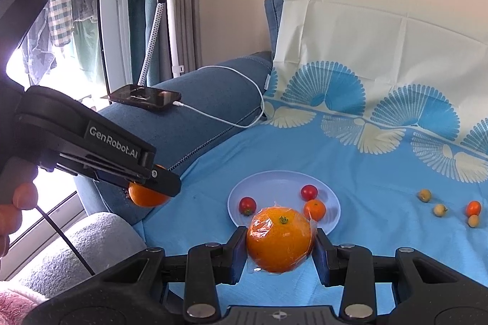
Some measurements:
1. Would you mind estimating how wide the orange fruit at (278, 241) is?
Close to 2.9cm.
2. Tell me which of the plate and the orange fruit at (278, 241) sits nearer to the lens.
The orange fruit is the nearer one.
